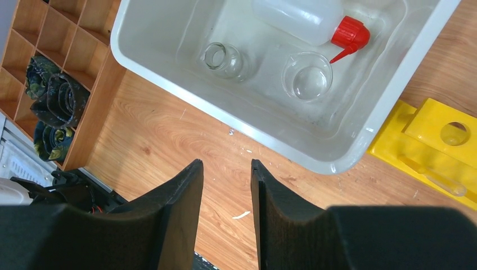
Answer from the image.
Input: If someone accidentally deleted half the image and the red nozzle survived, which half went, right or left?
A: right
B: left
Output: B: left
Input: Counting everything to the gripper's left as seen by the camera, is the white squeeze bottle at pixel x=301, y=17 one of the things counted?
A: yes
B: no
Output: B: no
